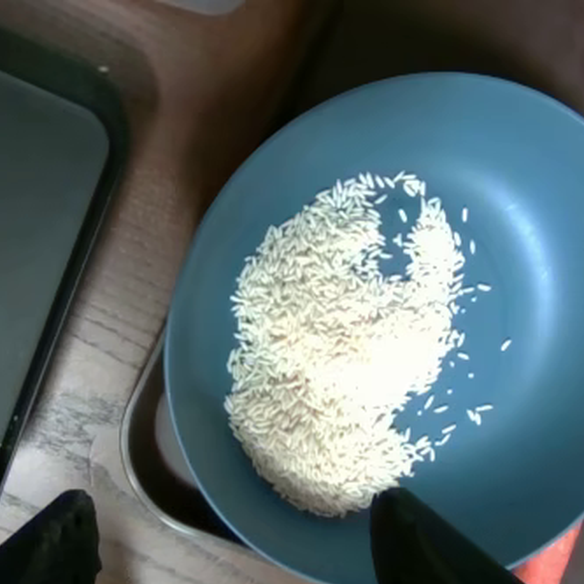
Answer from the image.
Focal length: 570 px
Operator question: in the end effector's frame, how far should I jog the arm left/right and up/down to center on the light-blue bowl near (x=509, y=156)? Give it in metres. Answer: 0.111 metres to the right, 0.029 metres up.
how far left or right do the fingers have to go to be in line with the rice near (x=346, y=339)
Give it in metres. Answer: 0.049 metres to the right.
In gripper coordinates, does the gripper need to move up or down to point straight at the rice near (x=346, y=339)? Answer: Down.
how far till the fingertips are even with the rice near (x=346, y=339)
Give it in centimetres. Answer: 14.9 centimetres.
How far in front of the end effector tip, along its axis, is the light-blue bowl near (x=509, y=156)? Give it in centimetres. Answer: 16.4 centimetres.
